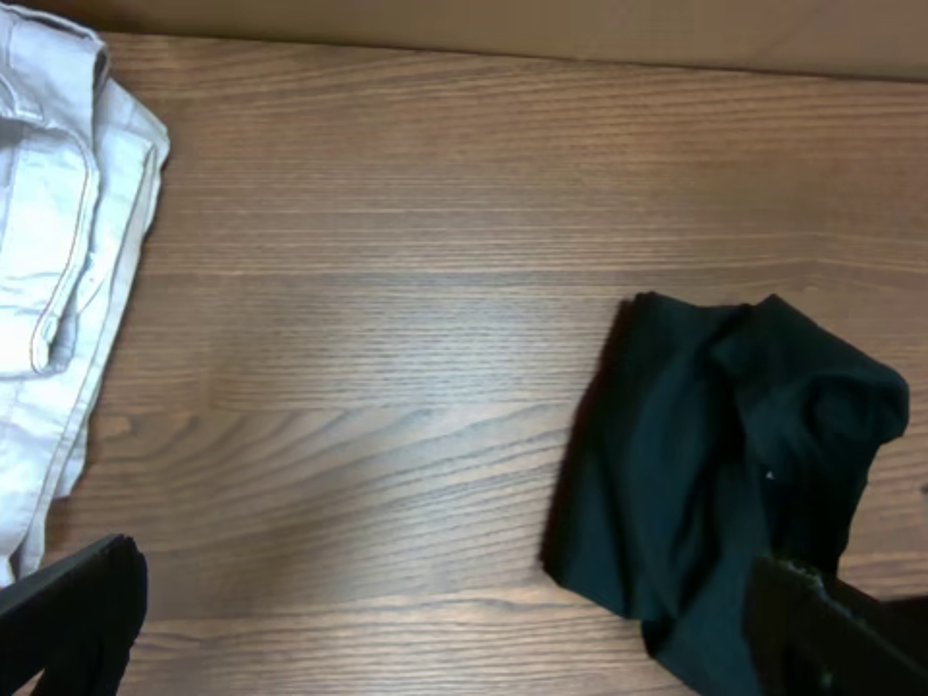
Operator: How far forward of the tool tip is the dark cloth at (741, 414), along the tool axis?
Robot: 28.0 centimeters
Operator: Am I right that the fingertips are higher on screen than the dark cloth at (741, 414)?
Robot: no
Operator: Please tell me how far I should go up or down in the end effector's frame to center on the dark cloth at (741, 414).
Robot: 14.7 centimeters down
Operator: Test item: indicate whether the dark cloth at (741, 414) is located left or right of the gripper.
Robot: right
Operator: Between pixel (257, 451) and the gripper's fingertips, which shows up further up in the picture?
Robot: pixel (257, 451)
